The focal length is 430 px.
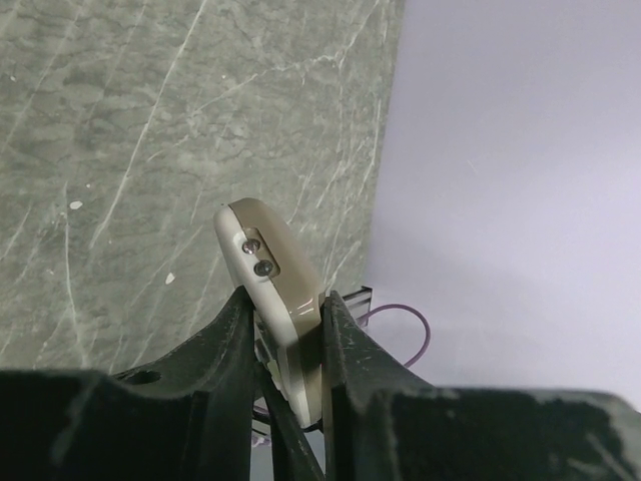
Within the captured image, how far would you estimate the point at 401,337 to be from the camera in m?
0.759

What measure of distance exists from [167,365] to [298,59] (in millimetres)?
448

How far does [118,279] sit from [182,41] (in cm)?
19.0

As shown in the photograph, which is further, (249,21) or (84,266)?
(249,21)

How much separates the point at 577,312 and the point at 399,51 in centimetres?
49.6

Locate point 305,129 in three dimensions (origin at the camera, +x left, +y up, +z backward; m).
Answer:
(0.017, 0.130, -0.509)

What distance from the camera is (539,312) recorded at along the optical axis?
646mm

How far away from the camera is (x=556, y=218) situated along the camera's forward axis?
63.0 centimetres

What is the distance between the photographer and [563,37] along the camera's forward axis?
618 mm

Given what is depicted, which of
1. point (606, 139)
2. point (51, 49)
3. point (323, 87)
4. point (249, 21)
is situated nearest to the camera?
point (51, 49)

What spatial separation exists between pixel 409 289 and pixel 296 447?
591mm

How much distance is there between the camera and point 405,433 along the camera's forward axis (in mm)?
32

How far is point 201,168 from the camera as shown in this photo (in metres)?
0.377

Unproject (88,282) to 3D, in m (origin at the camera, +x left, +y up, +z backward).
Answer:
(0.165, -0.030, -0.303)

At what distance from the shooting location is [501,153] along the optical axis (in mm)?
662

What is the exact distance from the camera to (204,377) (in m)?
0.073

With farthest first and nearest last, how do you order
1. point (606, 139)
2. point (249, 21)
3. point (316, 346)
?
point (606, 139) → point (249, 21) → point (316, 346)

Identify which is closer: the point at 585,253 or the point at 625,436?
the point at 625,436

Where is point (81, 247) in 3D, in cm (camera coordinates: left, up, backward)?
(16.5, -0.5, -29.3)

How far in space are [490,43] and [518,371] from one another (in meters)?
0.503

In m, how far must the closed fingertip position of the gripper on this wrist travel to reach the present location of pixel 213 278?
0.284

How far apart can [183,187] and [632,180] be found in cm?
58.0

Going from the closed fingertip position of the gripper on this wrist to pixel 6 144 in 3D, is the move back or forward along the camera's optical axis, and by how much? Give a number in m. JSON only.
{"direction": "forward", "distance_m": 0.093}

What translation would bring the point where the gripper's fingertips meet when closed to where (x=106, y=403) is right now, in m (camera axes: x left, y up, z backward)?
(0.008, 0.005, 0.115)

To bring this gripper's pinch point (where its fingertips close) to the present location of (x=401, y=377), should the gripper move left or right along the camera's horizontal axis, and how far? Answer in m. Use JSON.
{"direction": "right", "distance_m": 0.023}

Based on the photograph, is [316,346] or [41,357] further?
[41,357]

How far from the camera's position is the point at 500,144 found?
66.3 cm
